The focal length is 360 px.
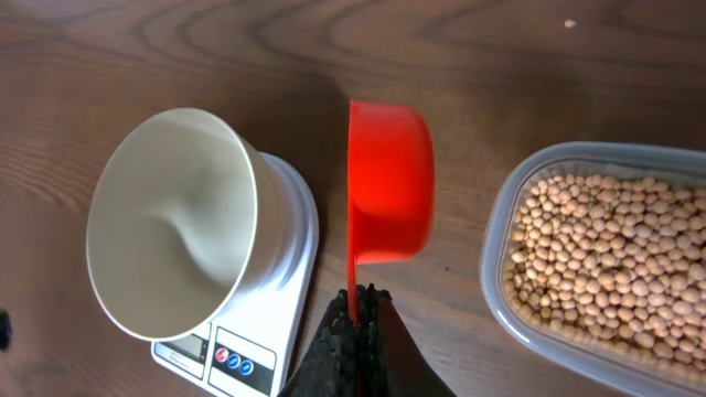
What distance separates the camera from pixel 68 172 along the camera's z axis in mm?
478

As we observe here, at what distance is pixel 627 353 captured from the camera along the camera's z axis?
18.2 cm

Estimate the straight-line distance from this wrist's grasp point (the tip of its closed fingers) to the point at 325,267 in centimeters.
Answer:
22.1

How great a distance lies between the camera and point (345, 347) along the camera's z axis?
0.072m

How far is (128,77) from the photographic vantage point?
46.3 cm

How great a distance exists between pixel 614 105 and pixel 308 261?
25.6cm

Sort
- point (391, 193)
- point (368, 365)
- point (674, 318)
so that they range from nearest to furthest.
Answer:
point (368, 365), point (391, 193), point (674, 318)

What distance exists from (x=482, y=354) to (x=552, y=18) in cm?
26.0

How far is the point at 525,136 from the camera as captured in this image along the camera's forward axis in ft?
0.881

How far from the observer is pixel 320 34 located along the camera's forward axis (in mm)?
355

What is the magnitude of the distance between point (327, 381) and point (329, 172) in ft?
0.889

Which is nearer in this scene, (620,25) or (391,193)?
(391,193)

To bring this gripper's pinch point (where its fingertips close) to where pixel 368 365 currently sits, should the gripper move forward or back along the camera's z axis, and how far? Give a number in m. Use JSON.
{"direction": "back", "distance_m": 0.027}

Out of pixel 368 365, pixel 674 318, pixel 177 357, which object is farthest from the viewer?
pixel 177 357

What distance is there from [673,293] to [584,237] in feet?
0.152

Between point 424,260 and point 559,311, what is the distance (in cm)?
10.4

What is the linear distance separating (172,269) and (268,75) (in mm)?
212

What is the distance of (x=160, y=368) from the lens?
36.5 cm

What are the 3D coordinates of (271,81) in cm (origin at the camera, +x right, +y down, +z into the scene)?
(-8.0, -12.0, 37.0)

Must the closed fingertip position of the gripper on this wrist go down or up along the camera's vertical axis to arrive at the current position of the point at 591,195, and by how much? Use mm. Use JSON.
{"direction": "up", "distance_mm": 35}

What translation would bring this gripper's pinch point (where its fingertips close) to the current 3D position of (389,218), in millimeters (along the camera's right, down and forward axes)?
(11, -29, 3)

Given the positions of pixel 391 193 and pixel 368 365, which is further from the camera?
pixel 391 193

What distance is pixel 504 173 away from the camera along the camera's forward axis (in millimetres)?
270

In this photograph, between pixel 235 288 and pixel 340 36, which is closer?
pixel 235 288

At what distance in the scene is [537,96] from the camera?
270mm

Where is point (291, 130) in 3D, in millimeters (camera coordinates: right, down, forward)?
(-57, -64, 350)

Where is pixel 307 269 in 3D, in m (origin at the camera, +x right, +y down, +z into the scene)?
(-0.035, 0.061, 0.298)
